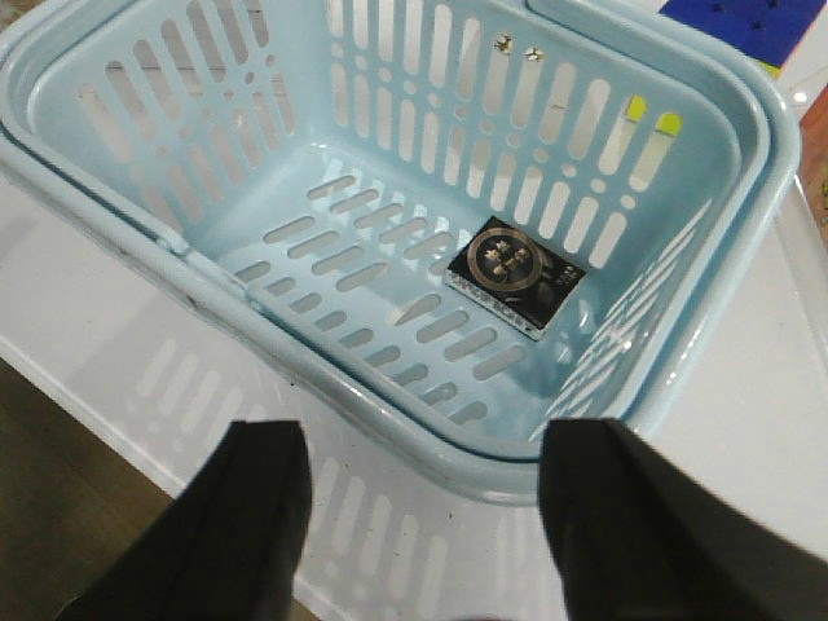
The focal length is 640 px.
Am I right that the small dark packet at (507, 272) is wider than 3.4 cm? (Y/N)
Y
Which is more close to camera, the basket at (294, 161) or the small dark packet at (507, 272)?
small dark packet
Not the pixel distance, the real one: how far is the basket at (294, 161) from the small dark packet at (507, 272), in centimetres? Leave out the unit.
18
